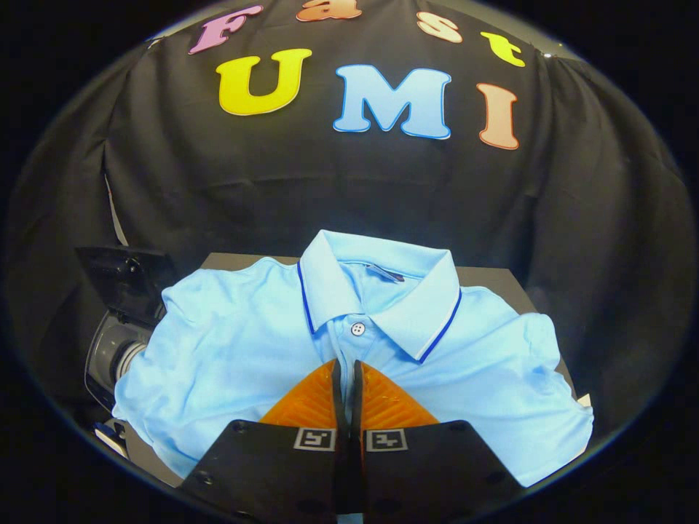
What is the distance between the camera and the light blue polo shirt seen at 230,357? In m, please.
Roughly 0.154 m.
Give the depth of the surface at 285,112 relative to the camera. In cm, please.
57.4 cm, roughly.
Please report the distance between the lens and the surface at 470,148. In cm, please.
The depth is 61.6 cm.
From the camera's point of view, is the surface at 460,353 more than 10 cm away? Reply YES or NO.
YES
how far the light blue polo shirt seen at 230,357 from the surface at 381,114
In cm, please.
Roughly 76.5 cm.
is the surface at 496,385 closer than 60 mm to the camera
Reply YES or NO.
NO
